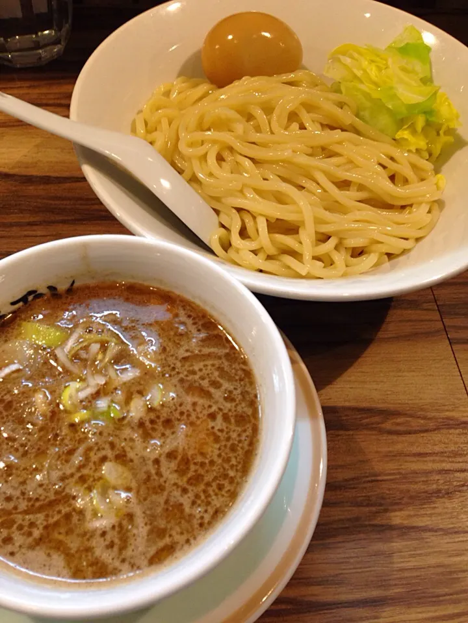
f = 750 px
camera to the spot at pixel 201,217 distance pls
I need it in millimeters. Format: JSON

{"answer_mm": 371}

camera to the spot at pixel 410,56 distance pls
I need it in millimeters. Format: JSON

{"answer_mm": 409}

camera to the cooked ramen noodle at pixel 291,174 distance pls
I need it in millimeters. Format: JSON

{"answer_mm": 397}

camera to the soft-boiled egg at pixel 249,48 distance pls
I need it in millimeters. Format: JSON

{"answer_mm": 409}

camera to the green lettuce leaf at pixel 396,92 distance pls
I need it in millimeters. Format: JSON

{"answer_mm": 395}

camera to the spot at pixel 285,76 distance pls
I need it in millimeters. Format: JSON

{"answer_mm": 418}

